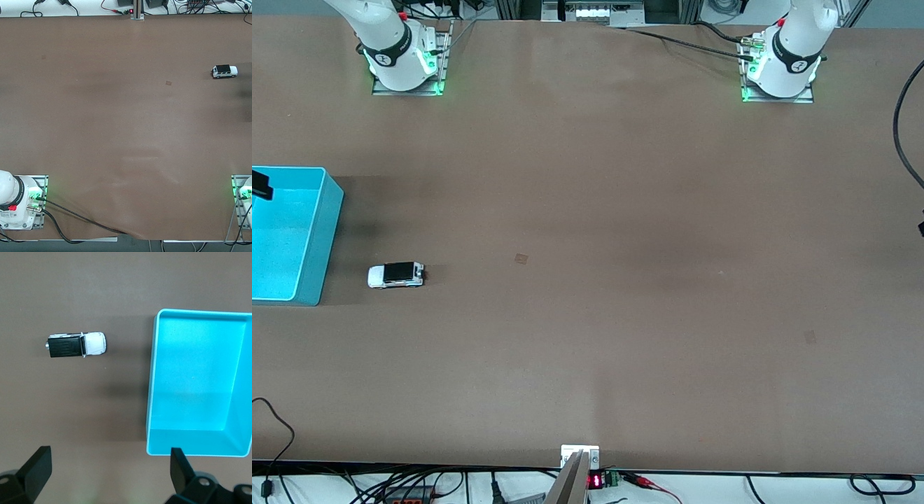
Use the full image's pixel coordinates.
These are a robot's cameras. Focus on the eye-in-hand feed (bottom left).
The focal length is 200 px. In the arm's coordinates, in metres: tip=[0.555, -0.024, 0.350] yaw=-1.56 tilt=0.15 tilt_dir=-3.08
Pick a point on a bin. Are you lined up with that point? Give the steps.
Bin: pixel (150, 398)
Going straight down, the gripper lands at: (118, 365)
Gap right in the picture ≈ 0.068 m
Gap up in the picture ≈ -0.058 m
Picture right, in the arm's axes = (cos(yaw), sin(yaw)) = (cos(-1.56), sin(-1.56)) = (0.011, -1.000)
Picture up, in the arm's axes = (-sin(yaw), cos(yaw)) = (1.000, 0.011)
Move = gap right × picture right + gap up × picture up = 0.068 × (0.011, -1.000) + (-0.058) × (1.000, 0.011) = (-0.057, -0.069) m
Goal = tip + move = (0.555, -0.024) + (-0.057, -0.069) = (0.498, -0.093) m
Length of the move = √((-0.057)² + (-0.069)²) = 0.089 m
Lined up (within 0.02 m)? 0.089 ≥ 0.02, so no
